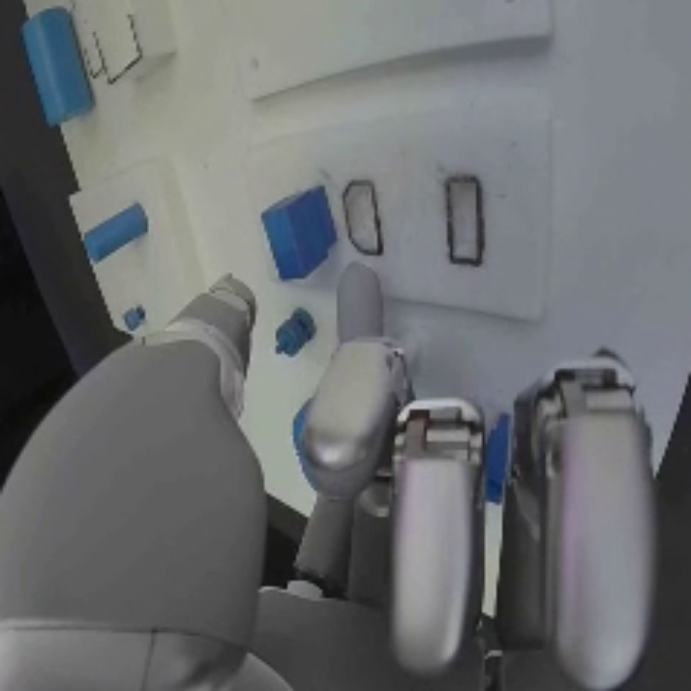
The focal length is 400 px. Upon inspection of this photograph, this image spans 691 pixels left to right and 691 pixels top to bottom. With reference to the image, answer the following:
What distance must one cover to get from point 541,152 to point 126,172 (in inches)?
7.99

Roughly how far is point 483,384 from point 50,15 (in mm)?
272

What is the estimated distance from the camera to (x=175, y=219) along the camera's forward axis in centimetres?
19.2

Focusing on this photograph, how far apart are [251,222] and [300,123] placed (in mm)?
50

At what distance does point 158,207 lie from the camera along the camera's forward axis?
19.0 cm

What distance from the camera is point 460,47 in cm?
10.2

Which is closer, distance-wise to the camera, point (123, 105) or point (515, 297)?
point (515, 297)

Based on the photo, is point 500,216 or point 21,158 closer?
point 500,216

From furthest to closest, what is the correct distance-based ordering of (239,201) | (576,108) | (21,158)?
(21,158), (239,201), (576,108)

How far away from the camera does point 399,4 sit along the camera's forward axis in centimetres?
10.1

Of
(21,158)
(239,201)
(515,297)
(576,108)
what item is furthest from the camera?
(21,158)

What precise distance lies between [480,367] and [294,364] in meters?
0.10

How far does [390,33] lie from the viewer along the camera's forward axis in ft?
0.35

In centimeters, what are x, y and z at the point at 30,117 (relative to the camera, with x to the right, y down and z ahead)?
(-27.3, -17.1, 25.7)

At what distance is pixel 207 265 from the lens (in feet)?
0.69

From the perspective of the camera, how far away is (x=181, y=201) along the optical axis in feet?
0.63

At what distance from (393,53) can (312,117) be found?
0.129 ft

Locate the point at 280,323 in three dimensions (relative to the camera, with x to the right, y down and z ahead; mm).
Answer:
(-34, -9, 202)

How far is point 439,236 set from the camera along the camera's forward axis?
0.421 ft

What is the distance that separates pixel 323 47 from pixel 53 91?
0.554 ft

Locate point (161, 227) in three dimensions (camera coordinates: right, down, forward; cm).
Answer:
(-9.9, -5.3, 19.6)

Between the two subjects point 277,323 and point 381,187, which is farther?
point 277,323

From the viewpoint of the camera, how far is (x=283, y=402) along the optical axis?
0.24 meters
